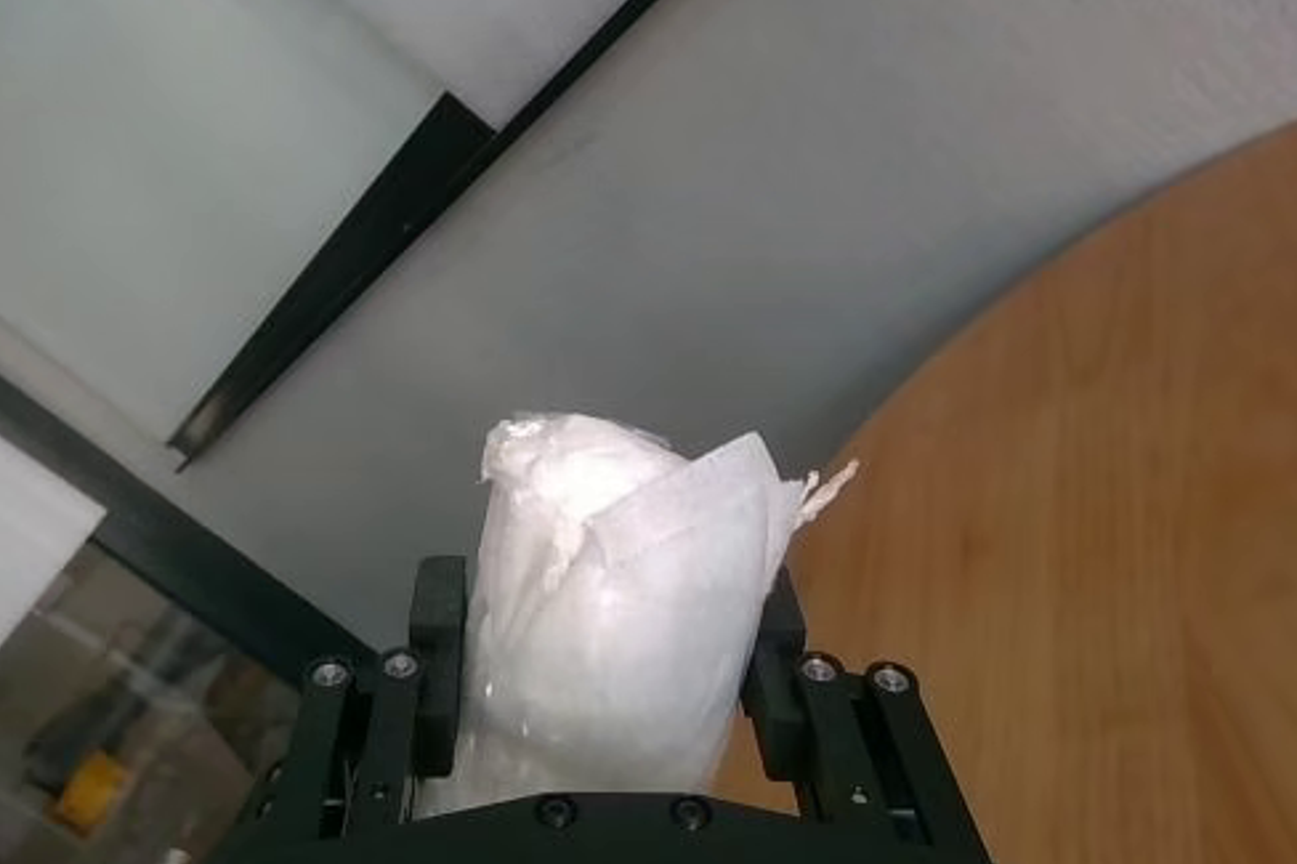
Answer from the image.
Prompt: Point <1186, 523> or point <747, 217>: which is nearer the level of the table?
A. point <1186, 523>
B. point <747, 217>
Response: A

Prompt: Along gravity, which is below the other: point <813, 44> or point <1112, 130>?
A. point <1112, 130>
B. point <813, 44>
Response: A

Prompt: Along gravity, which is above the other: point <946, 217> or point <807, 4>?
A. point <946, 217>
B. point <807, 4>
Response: B

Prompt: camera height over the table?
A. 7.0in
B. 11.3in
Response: B

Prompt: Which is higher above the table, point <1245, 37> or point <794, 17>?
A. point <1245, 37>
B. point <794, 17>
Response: B

